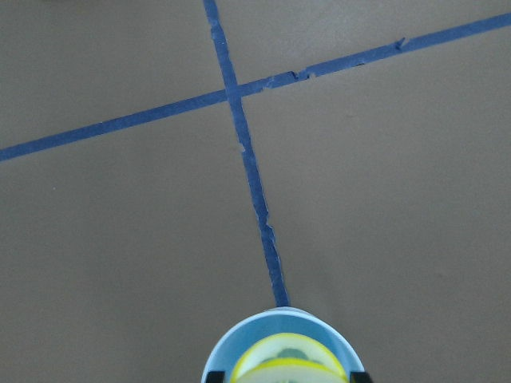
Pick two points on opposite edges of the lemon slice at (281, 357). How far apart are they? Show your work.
Physical span ≈ 4.0 cm
Edges: (240, 358), (334, 356)
Apparent span = sqrt((334 - 240)^2 + (358 - 356)^2) = 94 px
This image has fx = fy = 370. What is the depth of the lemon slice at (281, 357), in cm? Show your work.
Depth = focal length * physical span / apparent span = 370 * 4.0 / 94 = 15.7 cm
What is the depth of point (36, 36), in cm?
30.7
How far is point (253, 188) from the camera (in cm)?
26.8
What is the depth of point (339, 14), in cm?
28.4
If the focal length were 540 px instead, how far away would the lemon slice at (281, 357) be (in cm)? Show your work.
Depth = focal length * physical span / apparent span = 540 * 4.0 / 94 = 23.0 cm
